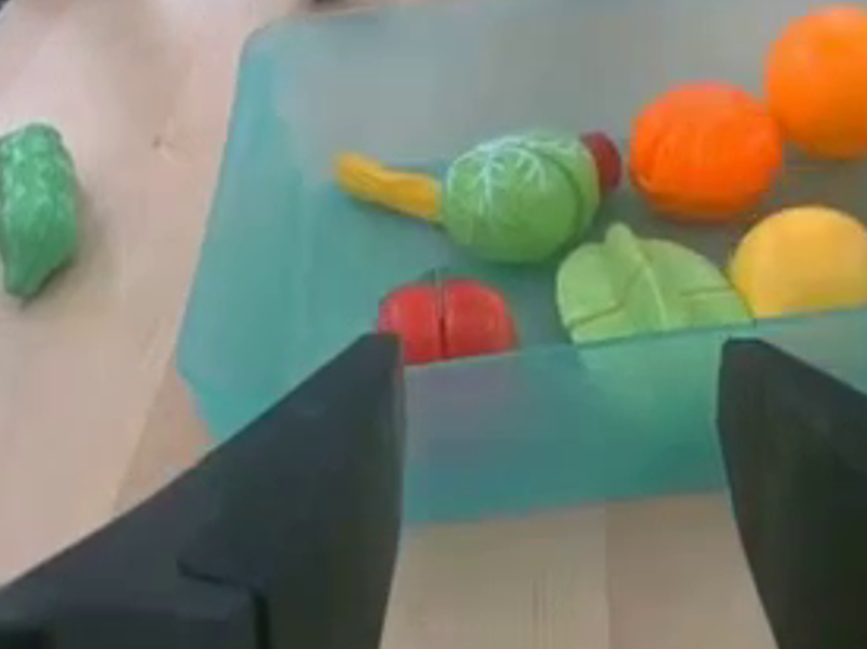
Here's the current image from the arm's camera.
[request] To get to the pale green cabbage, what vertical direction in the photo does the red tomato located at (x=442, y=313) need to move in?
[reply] up
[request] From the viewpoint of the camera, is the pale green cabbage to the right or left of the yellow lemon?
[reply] left
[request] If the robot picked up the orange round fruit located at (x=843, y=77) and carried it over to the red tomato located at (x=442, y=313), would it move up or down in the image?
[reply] down
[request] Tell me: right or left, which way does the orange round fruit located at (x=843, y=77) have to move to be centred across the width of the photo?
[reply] left
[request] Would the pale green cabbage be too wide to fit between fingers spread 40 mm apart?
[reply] yes
